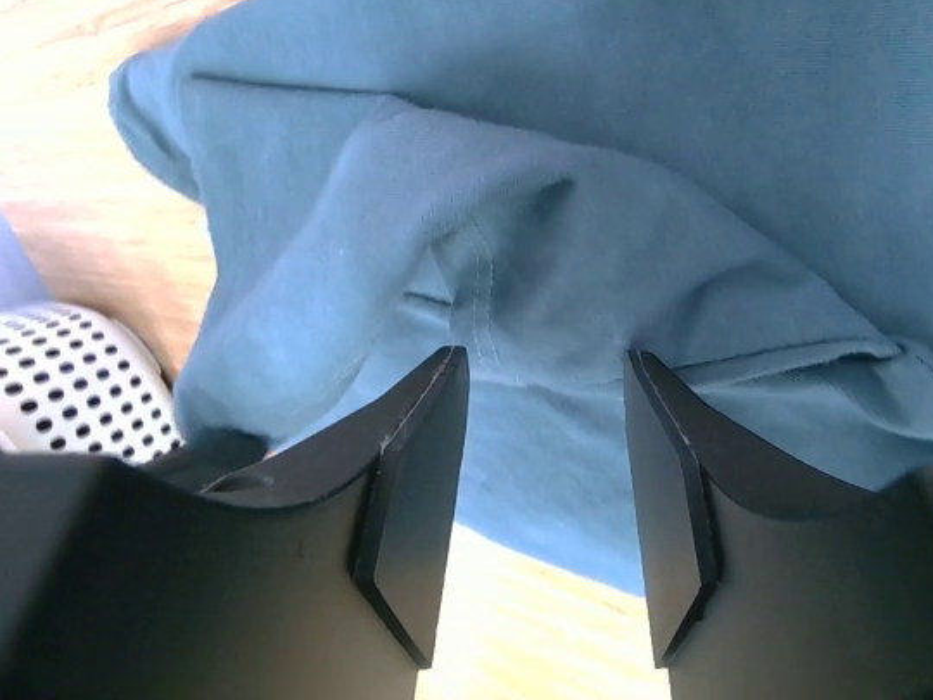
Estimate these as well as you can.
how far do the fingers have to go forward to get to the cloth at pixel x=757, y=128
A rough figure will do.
The fingertips would draw level with the cloth at pixel x=757, y=128 after a forward move of 31 millimetres.
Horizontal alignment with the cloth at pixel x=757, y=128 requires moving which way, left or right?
Compared with the jaws, the cloth at pixel x=757, y=128 is off to the right.
